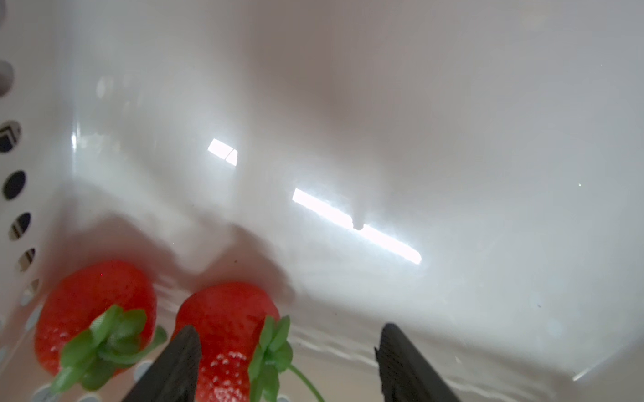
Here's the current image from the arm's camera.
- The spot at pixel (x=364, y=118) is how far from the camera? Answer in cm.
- About 9.2 centimetres.
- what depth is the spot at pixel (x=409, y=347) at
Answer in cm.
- About 8.8 centimetres.
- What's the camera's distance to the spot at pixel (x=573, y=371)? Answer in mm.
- About 161 millimetres.
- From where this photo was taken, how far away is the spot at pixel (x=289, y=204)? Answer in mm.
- About 108 millimetres.
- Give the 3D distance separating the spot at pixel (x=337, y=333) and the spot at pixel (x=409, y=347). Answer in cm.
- About 6.5 centimetres.
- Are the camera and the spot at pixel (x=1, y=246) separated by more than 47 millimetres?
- Yes.
